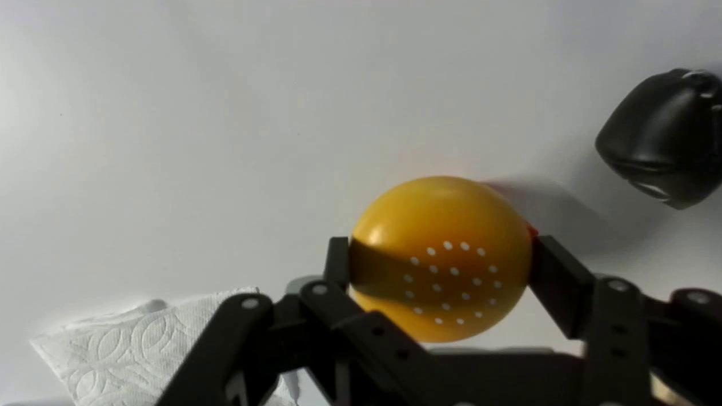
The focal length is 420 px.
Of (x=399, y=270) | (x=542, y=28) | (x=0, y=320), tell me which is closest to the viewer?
(x=399, y=270)

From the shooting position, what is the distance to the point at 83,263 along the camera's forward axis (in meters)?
0.246

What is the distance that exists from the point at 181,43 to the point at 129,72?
3.1 centimetres

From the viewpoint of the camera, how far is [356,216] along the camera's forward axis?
0.766 ft

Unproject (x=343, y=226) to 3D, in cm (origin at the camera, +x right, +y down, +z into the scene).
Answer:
(-1.0, 1.3, 23.6)

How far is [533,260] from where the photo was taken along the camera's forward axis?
15.8 centimetres

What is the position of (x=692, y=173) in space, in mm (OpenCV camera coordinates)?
(138, -12, 174)

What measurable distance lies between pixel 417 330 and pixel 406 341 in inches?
3.01

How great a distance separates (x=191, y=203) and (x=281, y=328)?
144 millimetres

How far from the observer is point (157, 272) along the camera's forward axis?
247 mm

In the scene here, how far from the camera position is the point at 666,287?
248mm

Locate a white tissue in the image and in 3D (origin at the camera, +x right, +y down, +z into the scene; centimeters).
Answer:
(139, 346), at (-13.6, 8.8, 25.7)

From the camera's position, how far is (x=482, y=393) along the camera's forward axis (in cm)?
7.8

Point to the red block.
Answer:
[532,229]

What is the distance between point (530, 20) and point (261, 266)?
191 mm

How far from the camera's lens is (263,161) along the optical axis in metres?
0.224

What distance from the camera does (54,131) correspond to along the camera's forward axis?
0.219 m

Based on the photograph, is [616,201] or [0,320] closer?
[616,201]

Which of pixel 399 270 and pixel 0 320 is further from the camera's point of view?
pixel 0 320
